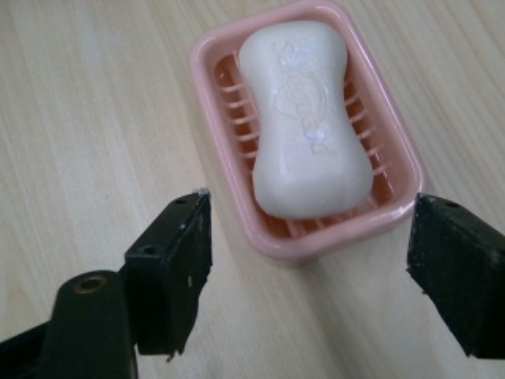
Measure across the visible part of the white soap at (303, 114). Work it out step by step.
Physical span ≈ 9.1 cm
Endpoints: (290, 23), (318, 218)
Span in the image = √((318 − 290)² + (218 − 23)²) = 197 px
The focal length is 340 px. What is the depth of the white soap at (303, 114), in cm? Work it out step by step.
Depth = focal length × physical span / span in the image = 340 × 9.1 / 197 = 15.7 cm
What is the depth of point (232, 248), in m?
0.177
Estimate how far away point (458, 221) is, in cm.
8.1
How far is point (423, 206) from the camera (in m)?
0.094
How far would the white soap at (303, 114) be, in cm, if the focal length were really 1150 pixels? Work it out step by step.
Depth = focal length × physical span / span in the image = 1150 × 9.1 / 197 = 53.1 cm
